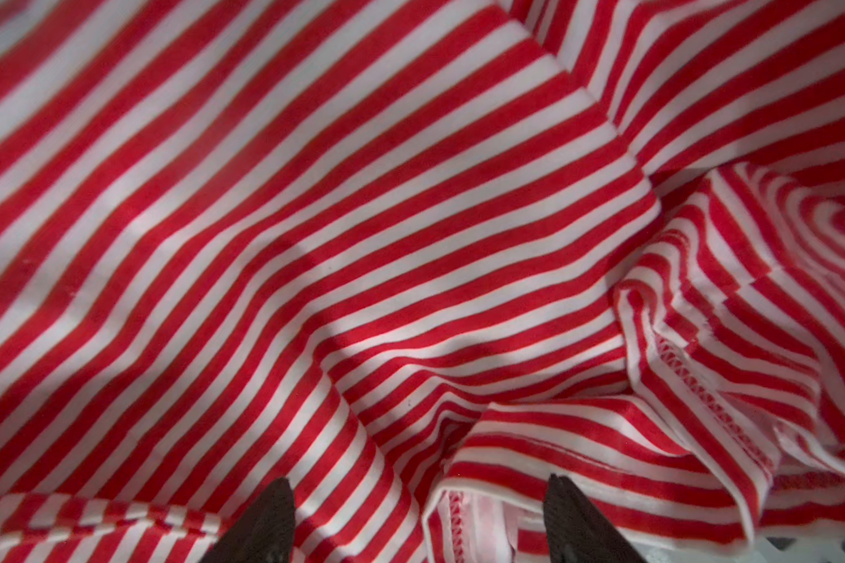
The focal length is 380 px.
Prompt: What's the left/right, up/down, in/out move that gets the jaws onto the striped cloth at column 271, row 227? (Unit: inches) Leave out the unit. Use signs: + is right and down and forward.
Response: (-2, -2, 2)

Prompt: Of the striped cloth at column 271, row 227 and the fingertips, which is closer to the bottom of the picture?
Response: the fingertips

